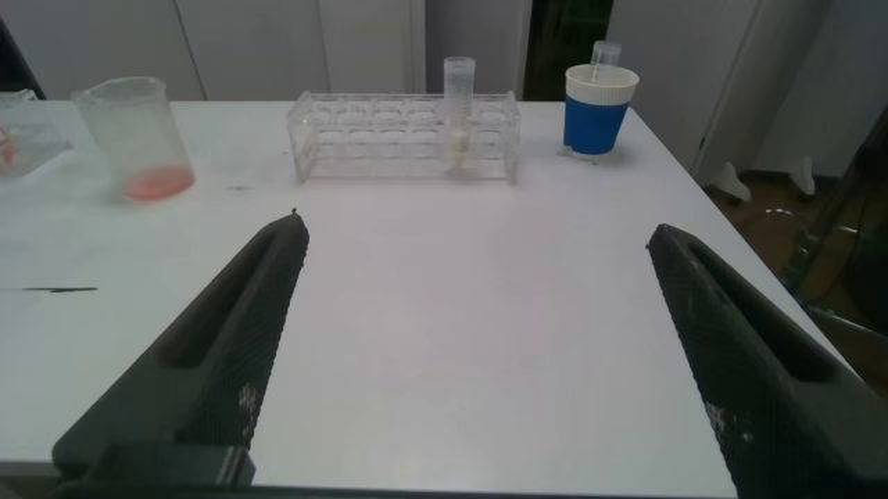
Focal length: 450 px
Q: Let me know whether the blue-and-white paper cup exceeds 14 cm in width.
A: No
Q: Report the longest visible dimension of the blue-and-white paper cup. (Unit: centimetres) Tell me briefly.
A: My estimate is 9.6 cm.
Q: Depth of the blue-and-white paper cup from the viewer in centimetres? Tell me briefly.
A: Close to 47.9 cm.
